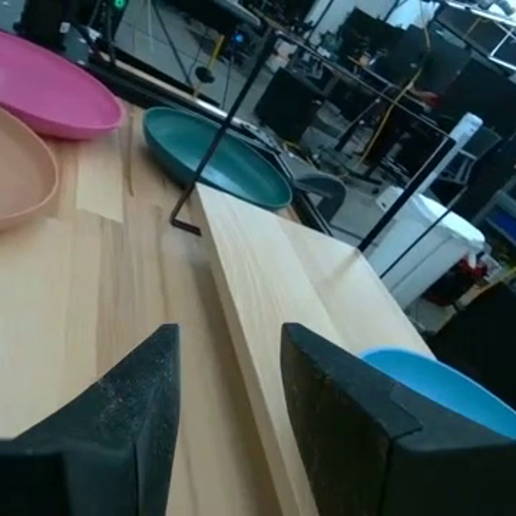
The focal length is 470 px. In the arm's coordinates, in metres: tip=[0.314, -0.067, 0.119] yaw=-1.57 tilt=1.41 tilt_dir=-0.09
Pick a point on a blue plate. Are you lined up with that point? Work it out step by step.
Blue plate: at (429, 377)
Where the gripper would land, going straight down: below the image
Gap right in the image ≈ 0.175 m
Gap up in the image ≈ 0.116 m
Image right, in the arm's axes = (cos(yaw), sin(yaw)) = (cos(-1.57), sin(-1.57)) = (0.001, -1.000)
Image up, in the arm's axes = (-sin(yaw), cos(yaw)) = (1.000, 0.001)
Move = gap right × image right + gap up × image up = 0.175 × (0.001, -1.000) + 0.116 × (1.000, 0.001) = (0.116, -0.175) m
Goal = tip + move = (0.314, -0.067) + (0.116, -0.175) = (0.430, -0.242) m
Distance to move = √(0.116² + (-0.175)²) = 0.210 m
Lined up (within 0.02 m)? 0.210 ≥ 0.02, so no
